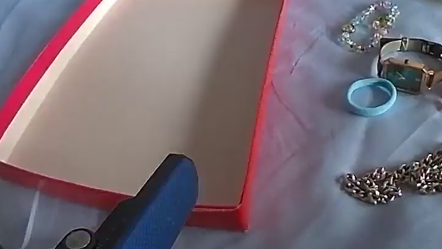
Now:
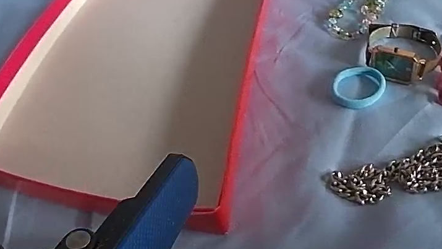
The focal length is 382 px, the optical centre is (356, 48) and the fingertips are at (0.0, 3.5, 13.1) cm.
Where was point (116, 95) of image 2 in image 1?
[138, 102]
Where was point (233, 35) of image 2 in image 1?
[251, 48]
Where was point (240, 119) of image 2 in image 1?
[259, 127]
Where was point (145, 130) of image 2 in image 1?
[167, 136]
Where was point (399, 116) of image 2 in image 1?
[408, 123]
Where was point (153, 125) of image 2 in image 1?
[174, 131]
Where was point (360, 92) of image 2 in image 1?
[373, 101]
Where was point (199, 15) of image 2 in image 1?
[218, 28]
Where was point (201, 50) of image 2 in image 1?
[220, 62]
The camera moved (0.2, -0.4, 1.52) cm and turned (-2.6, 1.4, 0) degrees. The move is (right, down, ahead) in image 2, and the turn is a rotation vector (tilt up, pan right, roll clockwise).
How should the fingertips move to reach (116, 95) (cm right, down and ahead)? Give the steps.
Same point in image 1: (138, 102)
Lens distortion: too large to triangulate
Depth by eye ≈ 23.7 cm
Right of the camera ≈ -17.5 cm
Down from the camera ≈ 3.4 cm
Offset = (right, down, depth) - fingertips = (-17.5, 3.4, 23.7) - (0.0, 3.5, 13.1) = (-17.5, -0.1, 10.6) cm
Between the fingers? no
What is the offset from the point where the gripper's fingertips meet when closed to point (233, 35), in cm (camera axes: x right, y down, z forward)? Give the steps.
Same point in image 1: (251, 48)
Lens distortion: small
Corrected for the turn = (251, 48) rotated by (2.6, -1.4, 0) degrees = (241, 31)
Shift in x = 241 - 233 = 8 px, too small to triangulate
Depth by eye ≈ 29.7 cm
Right of the camera ≈ -9.9 cm
Down from the camera ≈ -1.1 cm
Offset = (right, down, depth) - fingertips = (-9.9, -1.1, 29.7) - (0.0, 3.5, 13.1) = (-9.9, -4.6, 16.6) cm
Between the fingers? no
